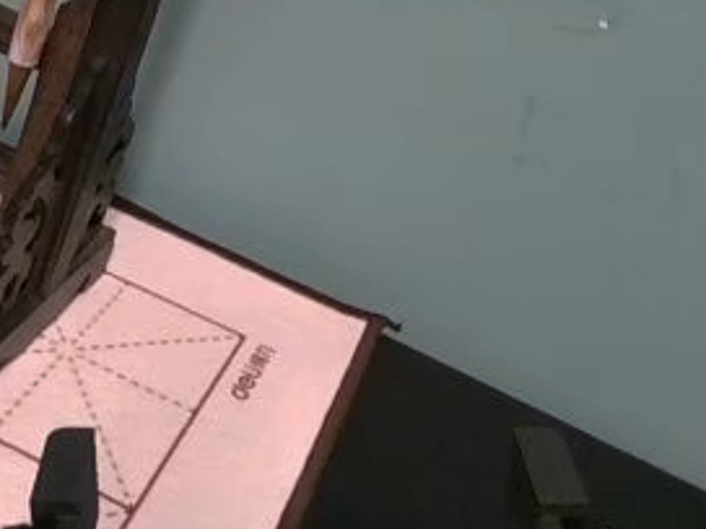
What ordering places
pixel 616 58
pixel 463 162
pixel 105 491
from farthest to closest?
pixel 463 162, pixel 616 58, pixel 105 491

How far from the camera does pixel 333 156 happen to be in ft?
1.382

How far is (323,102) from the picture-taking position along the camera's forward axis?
41.2cm

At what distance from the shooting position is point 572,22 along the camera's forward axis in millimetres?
381

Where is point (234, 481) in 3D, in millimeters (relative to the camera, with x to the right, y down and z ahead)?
(-38, 67, 330)

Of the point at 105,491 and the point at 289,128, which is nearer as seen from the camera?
the point at 105,491

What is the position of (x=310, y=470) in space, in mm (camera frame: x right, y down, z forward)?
(-15, 66, 345)

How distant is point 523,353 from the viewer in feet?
1.448

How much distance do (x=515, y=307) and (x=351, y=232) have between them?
74 millimetres

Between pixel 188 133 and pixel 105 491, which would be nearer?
pixel 105 491

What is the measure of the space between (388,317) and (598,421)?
0.096 m

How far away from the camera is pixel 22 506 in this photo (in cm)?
29.0

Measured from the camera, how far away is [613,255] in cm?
41.7

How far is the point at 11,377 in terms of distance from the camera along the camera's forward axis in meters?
0.329

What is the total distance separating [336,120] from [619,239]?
0.396 feet

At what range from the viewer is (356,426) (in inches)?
14.60

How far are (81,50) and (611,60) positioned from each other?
0.655ft

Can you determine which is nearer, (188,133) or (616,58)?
(616,58)

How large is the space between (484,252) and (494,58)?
8.2cm

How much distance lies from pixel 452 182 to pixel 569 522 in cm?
27.0

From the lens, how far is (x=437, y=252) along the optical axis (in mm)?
430

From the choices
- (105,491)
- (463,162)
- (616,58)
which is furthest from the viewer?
(463,162)

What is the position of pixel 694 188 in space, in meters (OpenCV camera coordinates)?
(0.128, -0.030, 0.399)
